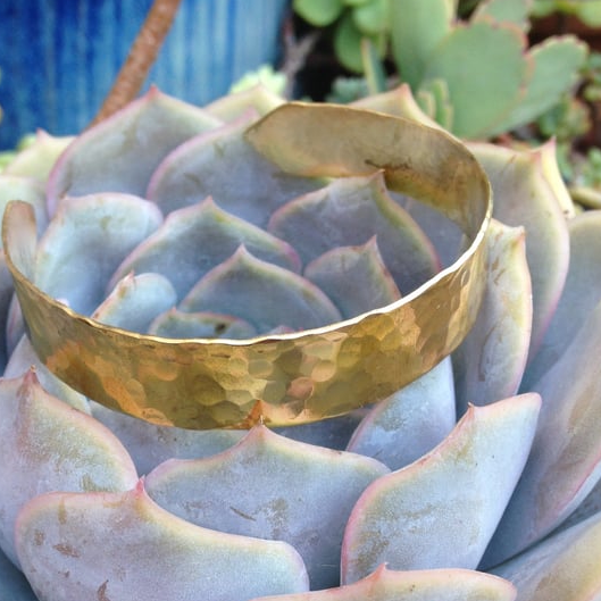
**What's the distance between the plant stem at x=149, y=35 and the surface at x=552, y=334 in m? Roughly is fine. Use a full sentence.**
From the plant stem at x=149, y=35 to the surface at x=552, y=334 it is 0.09 m.

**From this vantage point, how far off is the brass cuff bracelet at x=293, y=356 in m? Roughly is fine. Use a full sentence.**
The distance between the camera and the brass cuff bracelet at x=293, y=356 comes out to 0.21 m.

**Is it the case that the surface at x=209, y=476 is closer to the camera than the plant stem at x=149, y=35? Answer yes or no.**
Yes.

